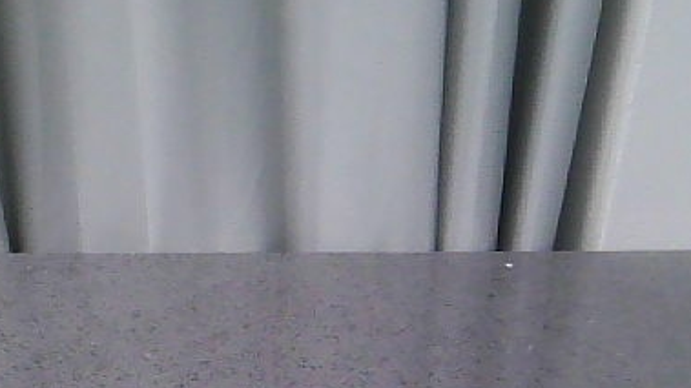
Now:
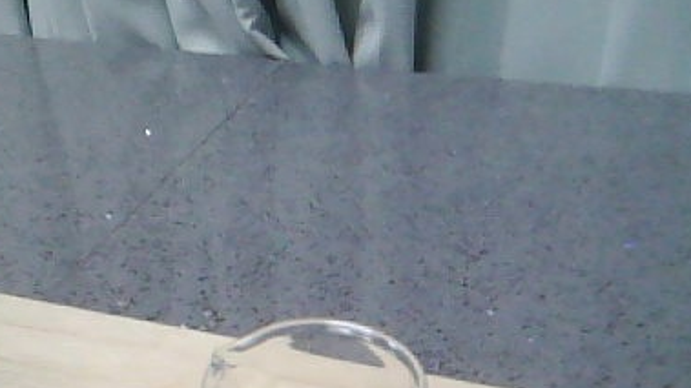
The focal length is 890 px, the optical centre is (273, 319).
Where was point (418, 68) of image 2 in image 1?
[13, 250]
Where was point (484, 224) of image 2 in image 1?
[57, 374]
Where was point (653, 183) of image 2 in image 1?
[178, 326]
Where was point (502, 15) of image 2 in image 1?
[73, 204]
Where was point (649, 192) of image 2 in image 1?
[175, 333]
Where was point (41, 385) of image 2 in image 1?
out of view
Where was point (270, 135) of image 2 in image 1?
out of view
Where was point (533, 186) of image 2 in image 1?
[95, 339]
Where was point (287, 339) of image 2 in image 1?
out of view
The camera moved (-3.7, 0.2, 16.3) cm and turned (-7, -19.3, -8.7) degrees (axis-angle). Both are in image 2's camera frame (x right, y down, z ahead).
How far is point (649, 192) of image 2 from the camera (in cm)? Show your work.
In image 1: (175, 333)
Lens distortion: small
With the camera's turn undone = (175, 333) rotated by (7, 19.3, 8.7) degrees = (486, 230)
Parallax in x = 486 − 649 = -163 px
Pixels from centre = 486 − 273 = 213 px
Depth = (focal length × move right − pixels from centre × move ahead) / parallax = (890 × (-3.7) − 213 × 16.3) / (-163) = (-3293 − 3471.9) / (-163) = -6764.9 / (-163) = 41.5 cm
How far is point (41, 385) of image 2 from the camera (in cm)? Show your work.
In image 1: out of view, so can't triangulate
Estimated depth ≈ 29.1 cm
